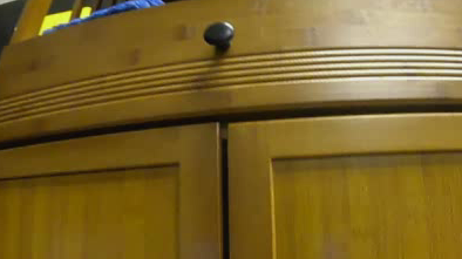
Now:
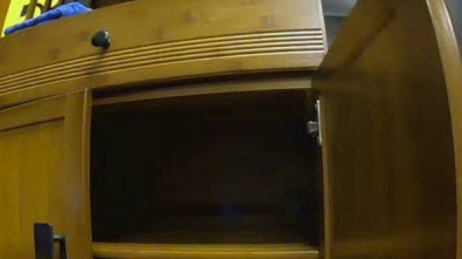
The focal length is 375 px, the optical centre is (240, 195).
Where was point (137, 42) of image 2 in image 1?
[280, 46]
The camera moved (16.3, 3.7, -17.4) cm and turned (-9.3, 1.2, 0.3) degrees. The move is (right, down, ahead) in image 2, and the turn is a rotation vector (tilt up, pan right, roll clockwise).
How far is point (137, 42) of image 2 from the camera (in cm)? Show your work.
In image 1: (280, 46)
Lens distortion: too large to triangulate
Depth by eye: about 44.6 cm
